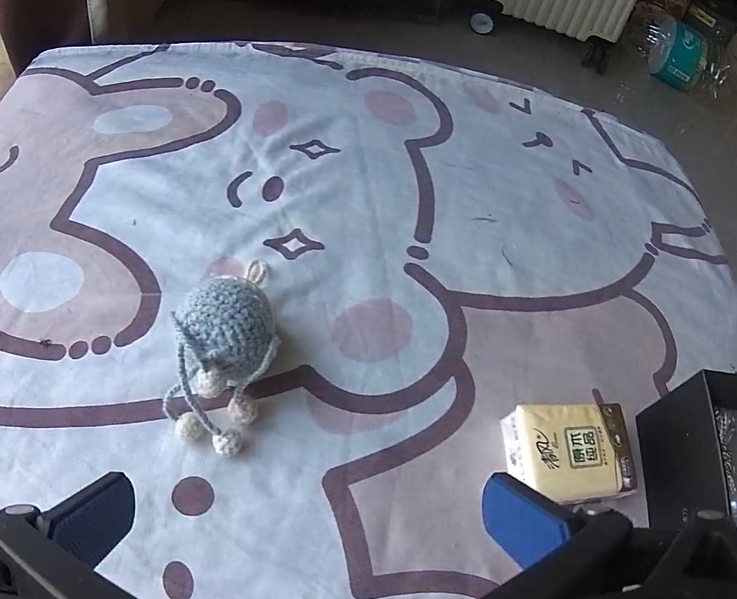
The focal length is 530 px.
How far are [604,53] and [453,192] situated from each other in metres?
0.870

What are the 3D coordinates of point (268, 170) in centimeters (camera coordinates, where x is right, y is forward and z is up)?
(-7.1, 37.1, 9.5)

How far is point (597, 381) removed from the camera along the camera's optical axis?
322 millimetres

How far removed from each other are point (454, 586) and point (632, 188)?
404 millimetres

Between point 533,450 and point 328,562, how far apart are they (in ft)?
0.392

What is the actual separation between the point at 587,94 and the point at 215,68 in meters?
0.792

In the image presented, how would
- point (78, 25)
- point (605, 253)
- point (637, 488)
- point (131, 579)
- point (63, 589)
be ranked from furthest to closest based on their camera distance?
point (78, 25) → point (605, 253) → point (637, 488) → point (131, 579) → point (63, 589)

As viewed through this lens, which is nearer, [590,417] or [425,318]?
[590,417]

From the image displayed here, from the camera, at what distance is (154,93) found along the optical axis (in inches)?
16.00

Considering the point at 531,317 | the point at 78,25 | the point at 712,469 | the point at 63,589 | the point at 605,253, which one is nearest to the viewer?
the point at 63,589

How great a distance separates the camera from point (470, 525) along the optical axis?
254mm

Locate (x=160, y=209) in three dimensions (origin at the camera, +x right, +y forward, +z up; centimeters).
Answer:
(-13.8, 33.4, 6.3)

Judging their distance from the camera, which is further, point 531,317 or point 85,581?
point 531,317

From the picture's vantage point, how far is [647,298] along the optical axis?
0.380 m

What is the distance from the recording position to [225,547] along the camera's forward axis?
0.225 metres

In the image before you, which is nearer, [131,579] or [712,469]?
[131,579]

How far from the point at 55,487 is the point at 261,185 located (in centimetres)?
23.9

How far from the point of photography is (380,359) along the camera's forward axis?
299 millimetres

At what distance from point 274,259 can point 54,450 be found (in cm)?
17.3

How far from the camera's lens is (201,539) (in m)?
0.225

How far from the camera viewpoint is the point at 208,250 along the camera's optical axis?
0.320 meters

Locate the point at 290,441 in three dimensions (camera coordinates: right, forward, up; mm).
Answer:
(-40, 261, -73)

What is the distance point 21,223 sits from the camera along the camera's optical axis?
31.0 centimetres
